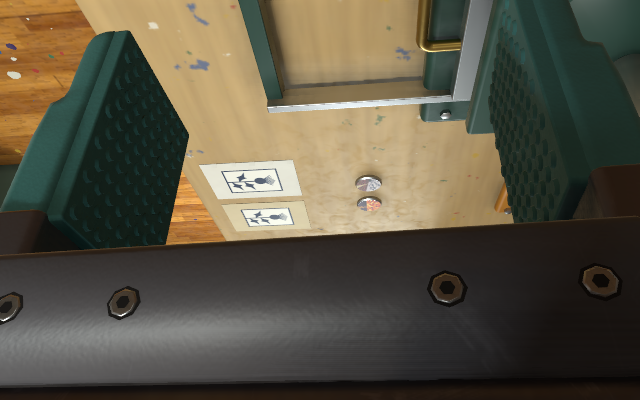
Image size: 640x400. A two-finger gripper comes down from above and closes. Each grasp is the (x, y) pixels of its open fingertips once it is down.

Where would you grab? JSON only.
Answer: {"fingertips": [[348, 182], [388, 180]]}

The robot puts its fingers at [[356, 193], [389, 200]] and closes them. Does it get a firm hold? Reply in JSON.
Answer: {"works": false, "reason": "slips"}

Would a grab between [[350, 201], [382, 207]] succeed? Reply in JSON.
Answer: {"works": true}

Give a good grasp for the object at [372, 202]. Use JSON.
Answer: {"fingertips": [[358, 210], [380, 193]]}

